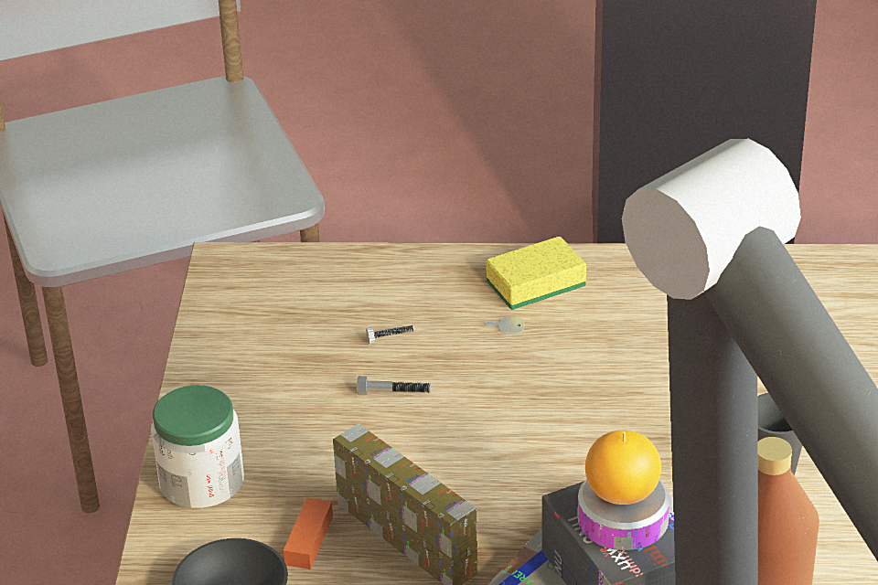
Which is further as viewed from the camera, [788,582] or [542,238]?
[542,238]

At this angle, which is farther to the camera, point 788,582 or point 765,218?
point 788,582

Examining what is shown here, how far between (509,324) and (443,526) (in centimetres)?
42.3

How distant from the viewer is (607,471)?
1.897 metres

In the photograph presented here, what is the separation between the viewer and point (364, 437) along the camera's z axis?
2.100 m

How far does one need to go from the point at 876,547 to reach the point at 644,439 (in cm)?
53.8

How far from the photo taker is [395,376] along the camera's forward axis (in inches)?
91.23

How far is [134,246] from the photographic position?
2954mm

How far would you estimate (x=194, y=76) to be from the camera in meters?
4.195

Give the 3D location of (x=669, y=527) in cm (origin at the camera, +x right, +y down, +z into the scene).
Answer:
(21.5, 22.0, 195.8)

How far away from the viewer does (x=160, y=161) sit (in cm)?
312.4

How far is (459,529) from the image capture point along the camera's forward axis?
2.012 metres

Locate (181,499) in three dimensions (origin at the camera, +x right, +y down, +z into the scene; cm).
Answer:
(-26.4, 21.2, 214.5)

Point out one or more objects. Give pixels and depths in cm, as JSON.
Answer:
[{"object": "bolt", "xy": [386, 332], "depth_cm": 236.0}, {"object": "sponge", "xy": [536, 272], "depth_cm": 240.7}]

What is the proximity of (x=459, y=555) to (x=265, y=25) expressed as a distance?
8.152ft

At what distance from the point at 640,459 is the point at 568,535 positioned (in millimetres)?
119

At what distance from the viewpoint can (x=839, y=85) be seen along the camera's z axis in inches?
161.42

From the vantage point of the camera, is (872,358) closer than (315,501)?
No
